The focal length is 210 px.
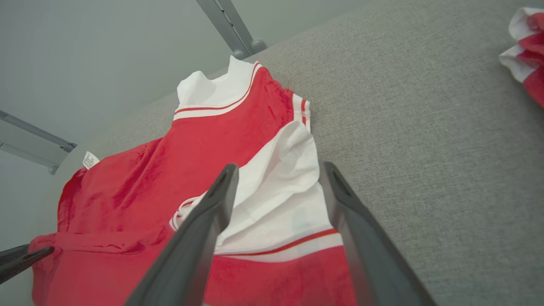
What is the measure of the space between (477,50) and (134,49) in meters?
0.763

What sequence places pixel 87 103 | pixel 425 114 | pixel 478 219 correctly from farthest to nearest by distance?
pixel 87 103 → pixel 425 114 → pixel 478 219

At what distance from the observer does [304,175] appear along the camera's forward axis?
15.6 cm

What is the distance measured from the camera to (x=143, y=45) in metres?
0.602

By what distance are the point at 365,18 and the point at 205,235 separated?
30.4 cm

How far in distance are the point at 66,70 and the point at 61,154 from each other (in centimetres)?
52.6

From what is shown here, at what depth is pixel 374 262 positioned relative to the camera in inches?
2.41

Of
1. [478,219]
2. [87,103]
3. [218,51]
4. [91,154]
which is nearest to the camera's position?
[478,219]

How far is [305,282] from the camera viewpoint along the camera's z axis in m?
0.143

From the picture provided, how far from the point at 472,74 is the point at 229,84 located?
253mm

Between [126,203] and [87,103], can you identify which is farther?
[87,103]

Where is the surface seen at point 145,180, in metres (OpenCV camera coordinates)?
(-0.168, 0.039, 0.278)

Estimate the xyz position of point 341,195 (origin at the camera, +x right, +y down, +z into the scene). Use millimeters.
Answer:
(28, 18, 83)

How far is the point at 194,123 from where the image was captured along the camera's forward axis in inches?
11.00

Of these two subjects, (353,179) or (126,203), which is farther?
(126,203)

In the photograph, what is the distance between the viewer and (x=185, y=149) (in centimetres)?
27.1

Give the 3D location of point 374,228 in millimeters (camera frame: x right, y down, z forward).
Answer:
(34, 26, 69)

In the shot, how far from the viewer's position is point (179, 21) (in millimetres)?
551

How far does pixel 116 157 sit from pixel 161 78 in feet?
1.519

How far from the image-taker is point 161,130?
13.06 inches

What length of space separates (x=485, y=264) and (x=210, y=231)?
0.154m

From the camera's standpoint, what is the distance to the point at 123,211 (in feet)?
0.885

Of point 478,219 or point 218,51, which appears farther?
point 218,51
